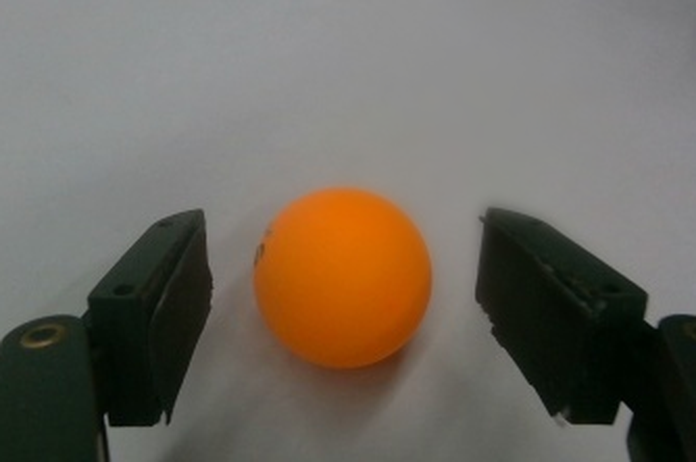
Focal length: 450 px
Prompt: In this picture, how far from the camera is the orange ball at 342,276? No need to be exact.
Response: Approximately 9 cm

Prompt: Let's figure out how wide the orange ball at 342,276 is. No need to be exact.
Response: Approximately 4 cm

